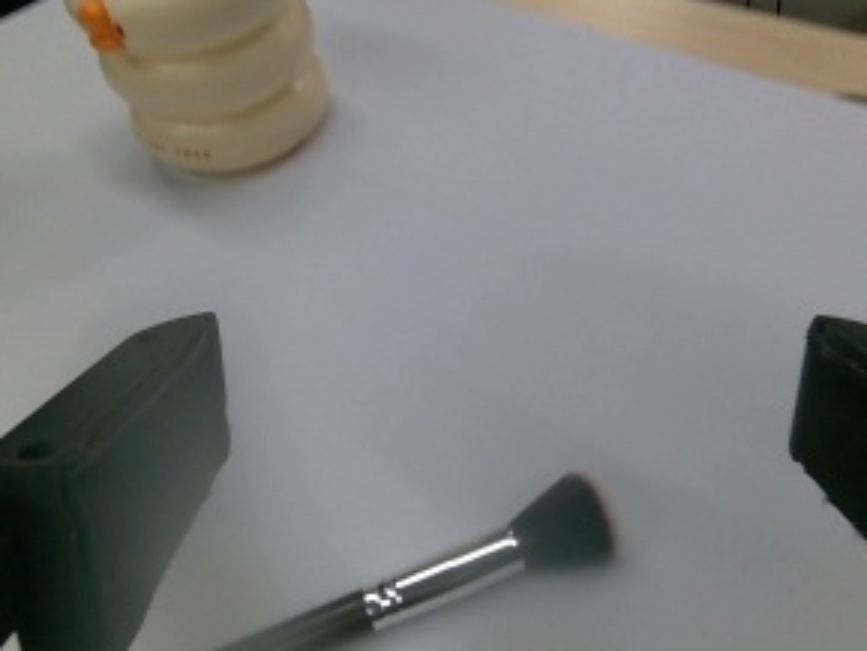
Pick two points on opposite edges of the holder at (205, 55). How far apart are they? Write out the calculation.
Physical size ≈ 9.6 cm
Opposite edges: (97, 57), (316, 57)
Size in the image = 316 - 97 = 219 px
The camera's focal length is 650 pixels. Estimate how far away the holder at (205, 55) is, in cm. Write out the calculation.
Depth = focal length * physical size / size in the image = 650 * 9.6 / 219 = 28.5 cm
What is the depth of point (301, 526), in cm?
20.7
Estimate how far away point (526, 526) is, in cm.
18.8
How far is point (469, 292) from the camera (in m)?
0.262
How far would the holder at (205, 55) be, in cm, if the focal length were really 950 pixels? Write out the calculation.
Depth = focal length * physical size / size in the image = 950 * 9.6 / 219 = 41.6 cm
